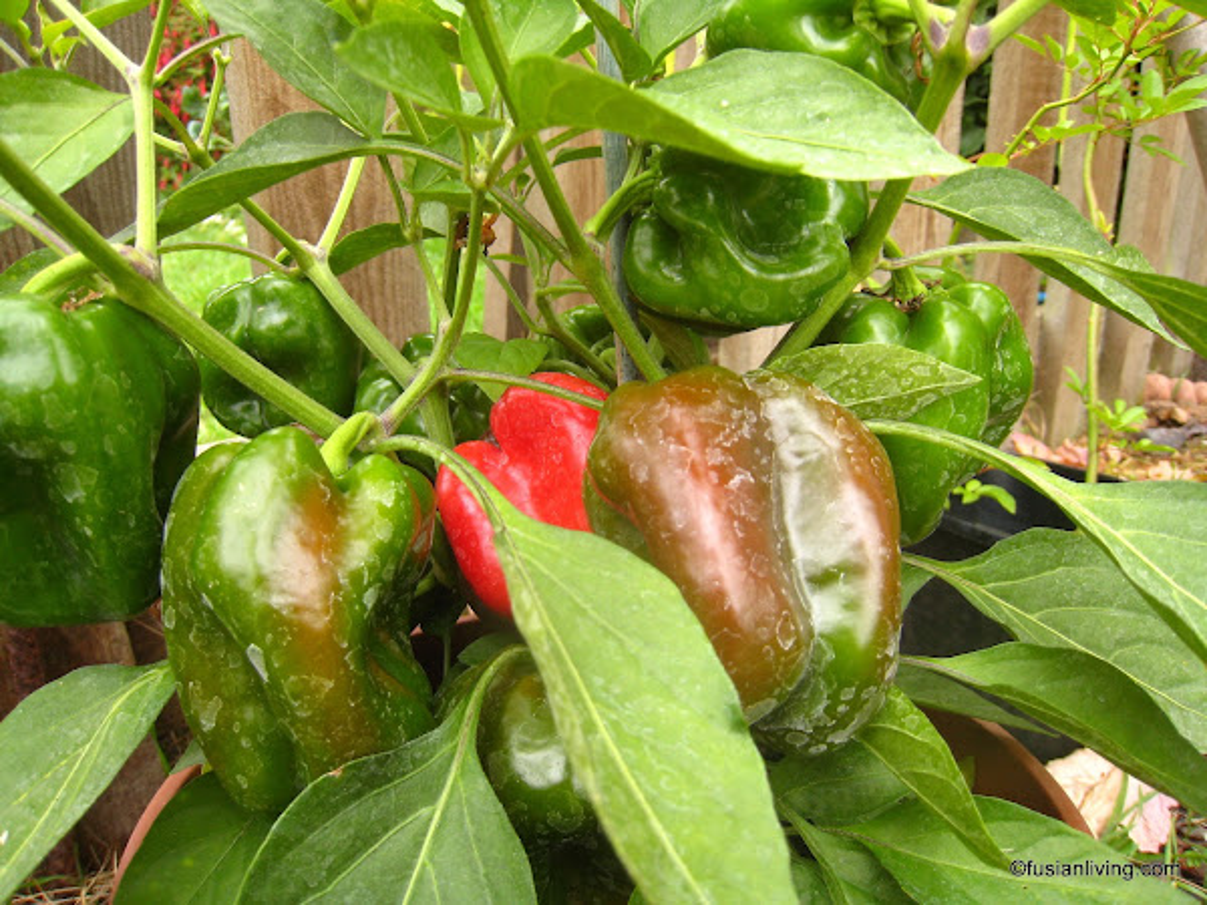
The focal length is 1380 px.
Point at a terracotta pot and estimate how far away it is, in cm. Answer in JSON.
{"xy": [1006, 767], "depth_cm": 43.8}
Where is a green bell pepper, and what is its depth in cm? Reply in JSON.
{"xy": [292, 608], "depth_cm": 33.5}
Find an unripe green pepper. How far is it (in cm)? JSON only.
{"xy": [763, 537], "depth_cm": 33.3}
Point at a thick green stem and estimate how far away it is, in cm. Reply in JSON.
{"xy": [449, 328], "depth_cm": 39.3}
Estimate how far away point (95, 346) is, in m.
0.35
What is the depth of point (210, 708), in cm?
35.8
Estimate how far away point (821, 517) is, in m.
0.34
